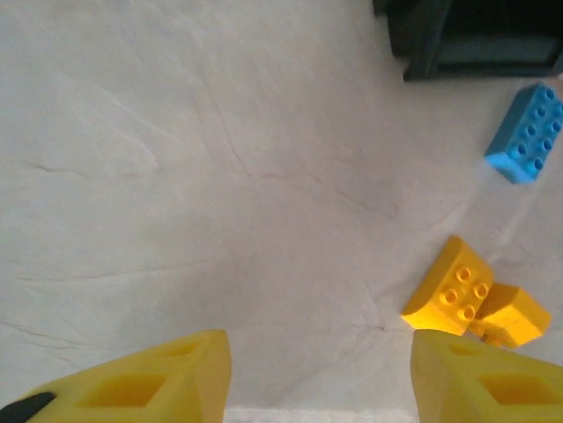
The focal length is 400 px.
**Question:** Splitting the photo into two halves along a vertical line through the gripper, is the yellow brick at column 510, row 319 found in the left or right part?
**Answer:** Right.

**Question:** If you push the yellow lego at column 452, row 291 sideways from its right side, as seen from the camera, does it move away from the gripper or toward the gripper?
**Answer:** Toward the gripper.

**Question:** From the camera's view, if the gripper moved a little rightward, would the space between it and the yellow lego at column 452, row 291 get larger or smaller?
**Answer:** Smaller.

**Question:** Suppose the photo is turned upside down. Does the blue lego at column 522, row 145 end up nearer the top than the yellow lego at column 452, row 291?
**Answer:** No.

